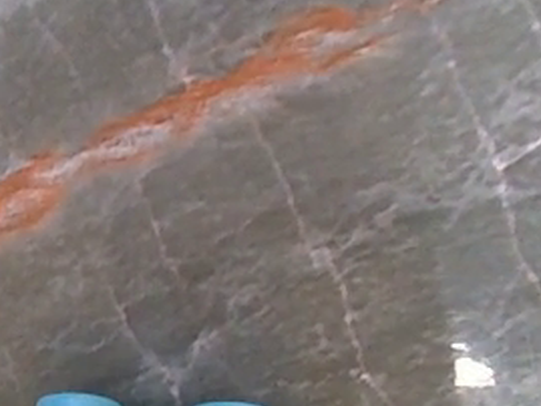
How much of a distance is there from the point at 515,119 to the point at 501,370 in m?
0.027

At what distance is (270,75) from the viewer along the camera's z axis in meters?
0.077

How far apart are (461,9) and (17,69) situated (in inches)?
1.65

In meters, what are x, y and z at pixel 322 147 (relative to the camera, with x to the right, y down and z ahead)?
(0.005, -0.005, 0.079)

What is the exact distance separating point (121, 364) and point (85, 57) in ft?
0.108

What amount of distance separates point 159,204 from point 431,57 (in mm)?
29

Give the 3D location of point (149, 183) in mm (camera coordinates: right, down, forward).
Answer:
(-12, -2, 79)

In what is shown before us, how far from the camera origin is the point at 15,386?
0.275 ft

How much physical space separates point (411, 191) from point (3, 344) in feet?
0.151

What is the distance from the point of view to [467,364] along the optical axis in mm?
87

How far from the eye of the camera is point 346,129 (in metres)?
0.079

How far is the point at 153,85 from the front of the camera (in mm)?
76

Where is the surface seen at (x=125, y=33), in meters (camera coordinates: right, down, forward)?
(-0.014, -0.016, 0.075)

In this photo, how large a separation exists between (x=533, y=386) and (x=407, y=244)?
2.2cm

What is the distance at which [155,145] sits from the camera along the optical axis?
0.256 feet

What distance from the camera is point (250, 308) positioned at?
0.083 m

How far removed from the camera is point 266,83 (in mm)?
77

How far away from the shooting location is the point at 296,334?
0.084 metres
